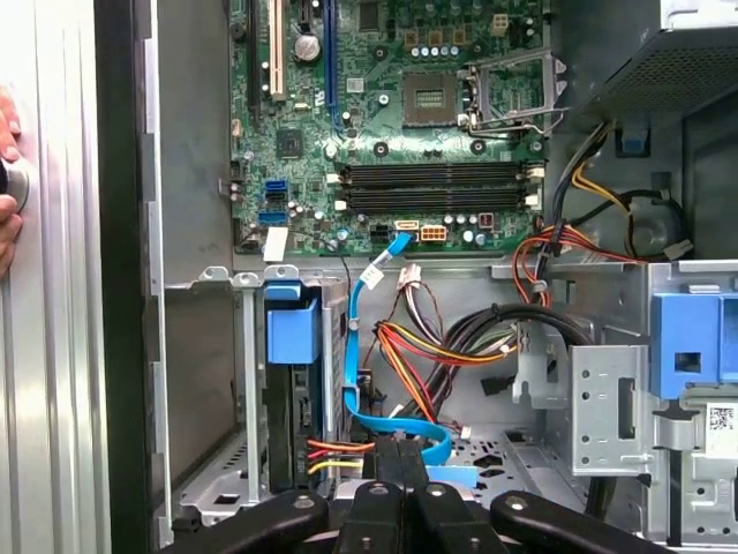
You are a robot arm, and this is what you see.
> Would you say the spot at pixel (546, 269) sits under 20 inches away from the camera? (Y/N)
Y
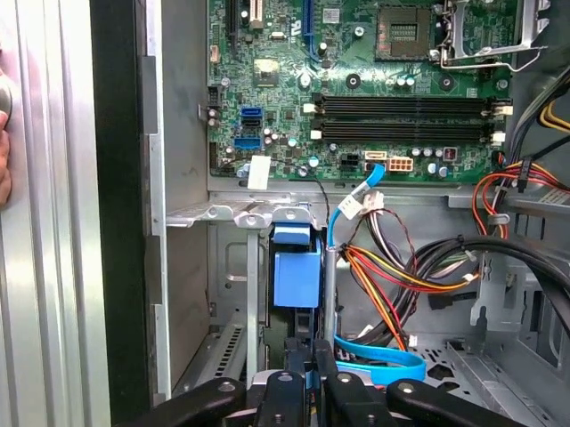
> Would you say the spot at pixel (528, 377) sits under 20 inches away from the camera? (Y/N)
Y
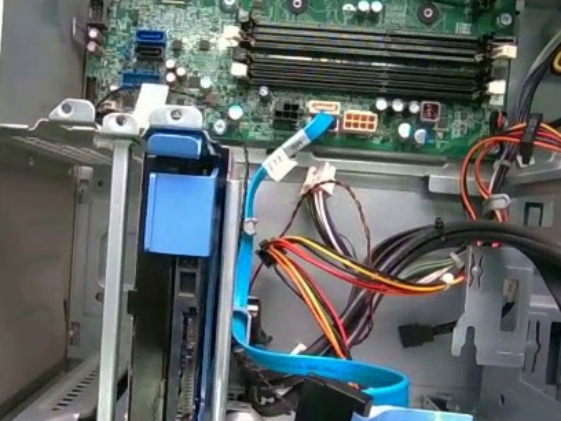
> Would you say the disk at (179, 317) sits under 16 inches away from the camera? (Y/N)
Y
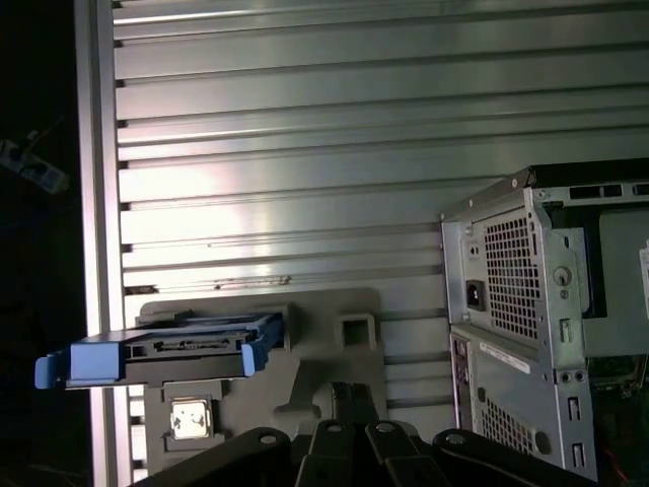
> Would you say the disk at (172, 350) sits under 6 inches away from the camera? (Y/N)
N
